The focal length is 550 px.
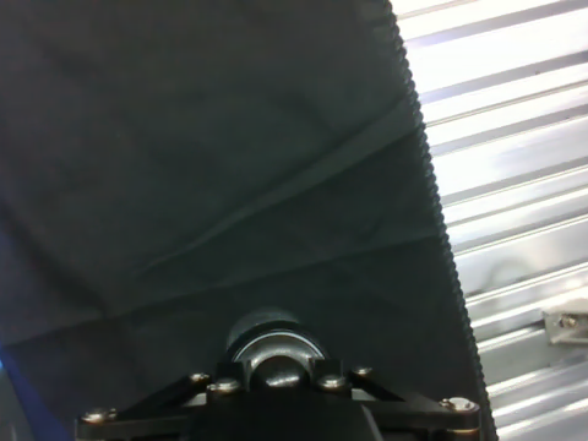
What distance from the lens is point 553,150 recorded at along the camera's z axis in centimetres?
44.2

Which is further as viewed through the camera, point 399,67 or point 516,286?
point 516,286

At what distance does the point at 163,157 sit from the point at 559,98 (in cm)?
30.8

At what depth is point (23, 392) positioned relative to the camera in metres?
0.395

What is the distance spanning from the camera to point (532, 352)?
45.8 cm

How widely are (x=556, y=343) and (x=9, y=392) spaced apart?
16.52 inches

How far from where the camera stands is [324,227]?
1.371 feet

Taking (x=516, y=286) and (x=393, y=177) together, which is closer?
(x=393, y=177)

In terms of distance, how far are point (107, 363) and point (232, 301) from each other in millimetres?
100

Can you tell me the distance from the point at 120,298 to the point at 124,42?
0.180 meters

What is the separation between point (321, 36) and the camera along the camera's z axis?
40.1 cm

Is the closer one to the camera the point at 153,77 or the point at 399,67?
the point at 153,77

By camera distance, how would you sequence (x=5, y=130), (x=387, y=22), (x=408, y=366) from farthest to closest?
(x=408, y=366), (x=387, y=22), (x=5, y=130)

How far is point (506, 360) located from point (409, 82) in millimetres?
237

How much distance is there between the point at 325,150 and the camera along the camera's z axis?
0.411 meters

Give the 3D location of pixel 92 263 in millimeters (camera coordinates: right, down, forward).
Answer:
(-144, 31, 394)

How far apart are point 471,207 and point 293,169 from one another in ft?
0.474

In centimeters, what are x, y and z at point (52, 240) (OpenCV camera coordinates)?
(-17.0, 1.4, 38.8)

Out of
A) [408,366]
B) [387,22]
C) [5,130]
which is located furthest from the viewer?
[408,366]

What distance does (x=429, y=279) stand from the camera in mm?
436

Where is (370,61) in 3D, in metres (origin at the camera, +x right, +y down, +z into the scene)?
(0.057, -0.117, 0.409)

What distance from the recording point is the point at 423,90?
419 millimetres

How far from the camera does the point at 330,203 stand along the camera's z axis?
16.40 inches
